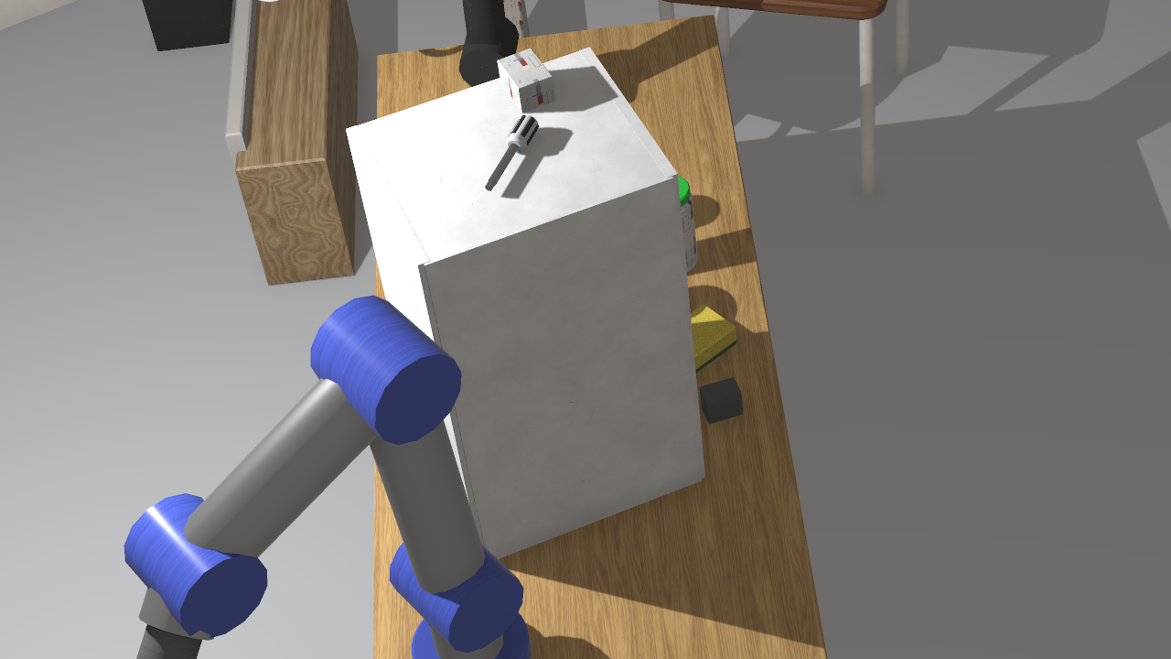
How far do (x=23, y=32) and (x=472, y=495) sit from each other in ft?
8.724

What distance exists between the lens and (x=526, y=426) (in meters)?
2.538

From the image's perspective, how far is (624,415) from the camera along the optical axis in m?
2.595

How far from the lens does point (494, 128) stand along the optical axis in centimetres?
245.4

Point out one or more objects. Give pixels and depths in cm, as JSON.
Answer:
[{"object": "box", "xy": [526, 80], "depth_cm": 245.1}]

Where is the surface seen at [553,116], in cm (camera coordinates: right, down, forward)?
(-3.7, -24.6, 245.8)

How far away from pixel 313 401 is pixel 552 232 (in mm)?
343

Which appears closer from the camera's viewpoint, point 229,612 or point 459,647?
point 229,612

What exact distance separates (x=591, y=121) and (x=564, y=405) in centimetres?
34.6

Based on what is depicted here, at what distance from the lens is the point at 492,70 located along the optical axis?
3105mm

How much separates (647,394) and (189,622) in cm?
64.3

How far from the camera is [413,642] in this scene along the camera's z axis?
2.561 m

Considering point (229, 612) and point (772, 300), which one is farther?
point (772, 300)

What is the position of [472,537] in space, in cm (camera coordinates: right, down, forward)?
(-12.7, 23.4, 238.3)

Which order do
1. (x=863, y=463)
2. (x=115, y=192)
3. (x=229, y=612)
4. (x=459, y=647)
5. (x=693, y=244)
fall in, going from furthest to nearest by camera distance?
(x=115, y=192)
(x=863, y=463)
(x=693, y=244)
(x=459, y=647)
(x=229, y=612)

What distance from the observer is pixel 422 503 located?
2292 mm

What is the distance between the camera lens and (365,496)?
3.754 metres

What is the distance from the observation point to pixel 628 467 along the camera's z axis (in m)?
2.662
